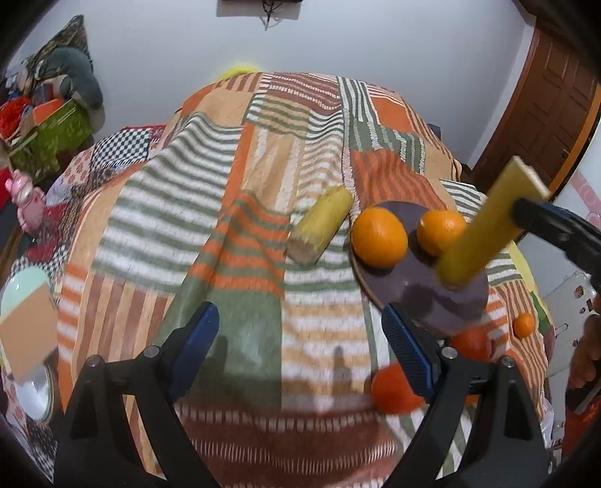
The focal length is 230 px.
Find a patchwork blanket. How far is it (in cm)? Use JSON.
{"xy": [178, 222], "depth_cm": 22.2}
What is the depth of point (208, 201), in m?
0.255
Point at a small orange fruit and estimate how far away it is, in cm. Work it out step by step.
Location: (378, 236)
Opposite edges: (357, 217), (400, 259)
Size in pixels = √((400 - 357)² + (259 - 217)²) = 60 px
Real size ≈ 5.9 cm
Depth = focal length · real size / size in pixels = 230 · 5.9 / 60 = 22.6 cm
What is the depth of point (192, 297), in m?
0.162
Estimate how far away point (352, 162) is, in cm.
36.3
